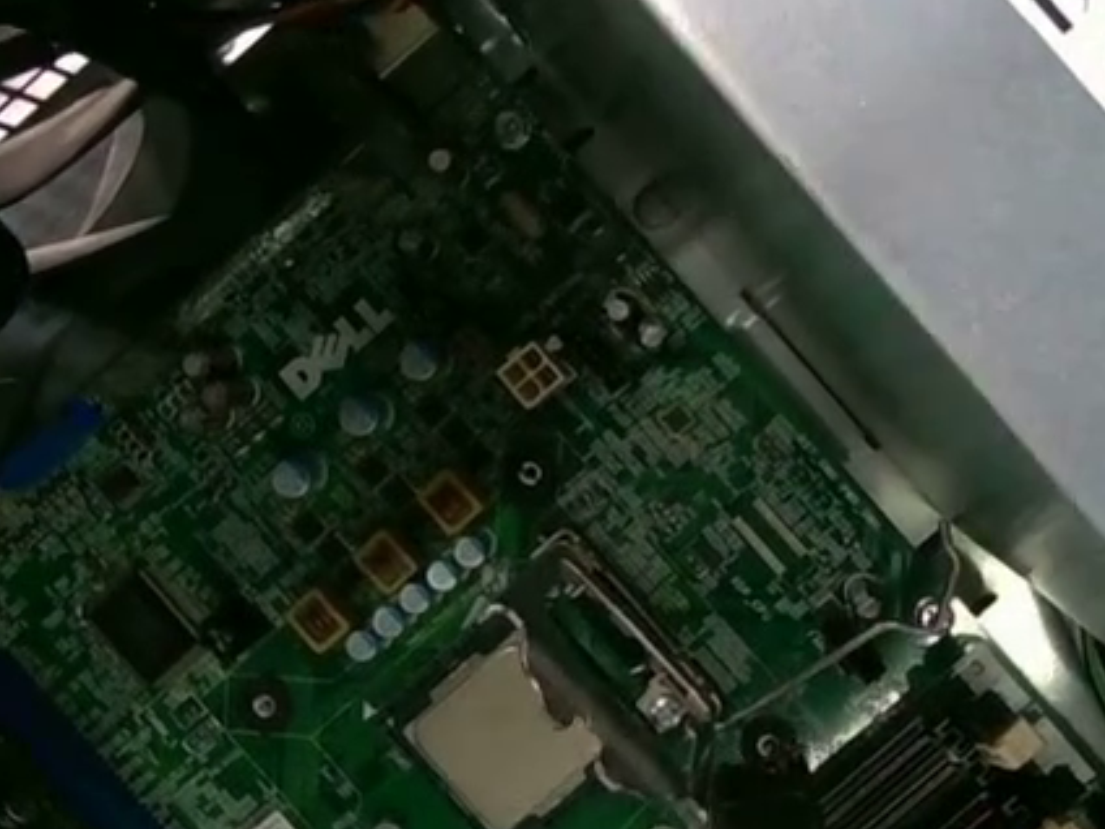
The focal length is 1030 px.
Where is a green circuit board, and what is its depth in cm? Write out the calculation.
Pixel: (452, 355)
Opposite edges: (158, 818), (710, 321)
Span in the image = √((710 − 158)² + (818 − 321)²) = 743 px
True span ≈ 15.9 cm
Depth = focal length × true span ÷ span in the image = 1030 × 15.9 ÷ 743 = 22.0 cm
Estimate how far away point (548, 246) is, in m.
0.21
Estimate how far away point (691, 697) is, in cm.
21.4
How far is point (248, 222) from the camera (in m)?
0.16
